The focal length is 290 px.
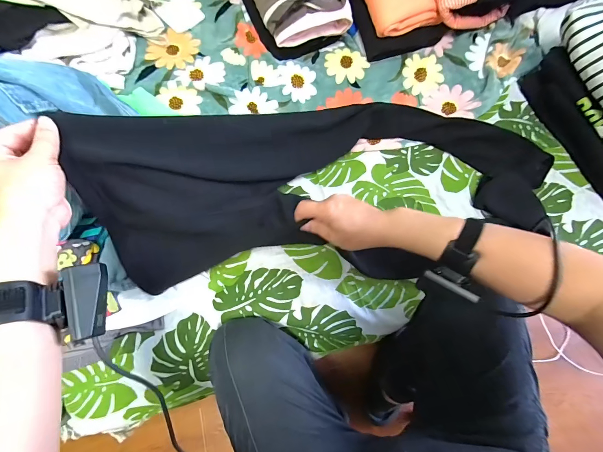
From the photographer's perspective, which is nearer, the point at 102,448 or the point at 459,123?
the point at 459,123

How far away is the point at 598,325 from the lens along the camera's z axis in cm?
27.0

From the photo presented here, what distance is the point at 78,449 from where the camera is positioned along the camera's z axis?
0.816m

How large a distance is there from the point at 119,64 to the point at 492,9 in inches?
31.89

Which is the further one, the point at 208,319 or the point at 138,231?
the point at 208,319

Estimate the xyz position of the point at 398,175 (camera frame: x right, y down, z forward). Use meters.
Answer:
(0.200, -0.105, 0.596)

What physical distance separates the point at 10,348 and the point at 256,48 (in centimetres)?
68.4

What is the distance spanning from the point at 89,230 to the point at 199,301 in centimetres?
22.0

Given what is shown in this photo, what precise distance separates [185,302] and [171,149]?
269mm

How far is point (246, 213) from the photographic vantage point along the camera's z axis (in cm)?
49.4

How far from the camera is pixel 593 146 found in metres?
0.506

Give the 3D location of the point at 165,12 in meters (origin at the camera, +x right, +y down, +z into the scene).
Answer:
(-0.321, -0.504, 0.681)

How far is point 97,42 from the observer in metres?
0.616

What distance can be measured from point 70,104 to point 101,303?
1.095 ft

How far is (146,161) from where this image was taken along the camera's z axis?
1.323 feet

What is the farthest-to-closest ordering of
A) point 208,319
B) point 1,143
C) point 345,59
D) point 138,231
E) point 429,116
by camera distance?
point 345,59 > point 429,116 > point 208,319 > point 138,231 > point 1,143

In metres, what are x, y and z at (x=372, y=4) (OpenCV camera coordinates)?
(0.147, -0.458, 0.596)

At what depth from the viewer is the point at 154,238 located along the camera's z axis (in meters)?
0.445

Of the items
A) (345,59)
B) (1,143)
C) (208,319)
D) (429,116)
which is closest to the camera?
(1,143)

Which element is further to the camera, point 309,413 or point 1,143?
point 309,413

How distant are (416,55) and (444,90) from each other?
0.350ft

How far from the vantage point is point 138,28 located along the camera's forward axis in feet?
2.096

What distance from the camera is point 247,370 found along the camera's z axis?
403 millimetres
